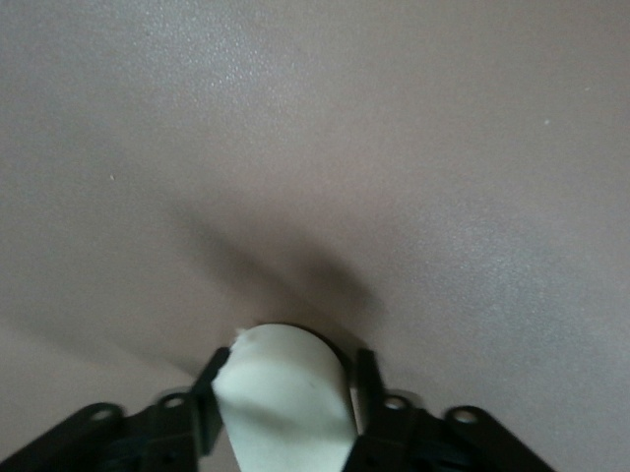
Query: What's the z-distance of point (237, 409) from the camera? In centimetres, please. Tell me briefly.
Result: Looking through the camera, point (237, 409) is about 12.9cm away.
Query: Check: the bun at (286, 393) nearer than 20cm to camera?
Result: Yes.
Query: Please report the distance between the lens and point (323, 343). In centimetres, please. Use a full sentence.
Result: Relative to the camera, point (323, 343) sits at a depth of 15.0cm.
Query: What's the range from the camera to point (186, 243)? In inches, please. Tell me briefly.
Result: The range from the camera to point (186, 243) is 5.6in.
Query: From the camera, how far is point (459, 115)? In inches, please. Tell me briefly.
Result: In this image, the depth of point (459, 115) is roughly 5.3in.
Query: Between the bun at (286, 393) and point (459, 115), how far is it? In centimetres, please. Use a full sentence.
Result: In the real scene, point (459, 115) and the bun at (286, 393) are separated by 11.4cm, point to point.
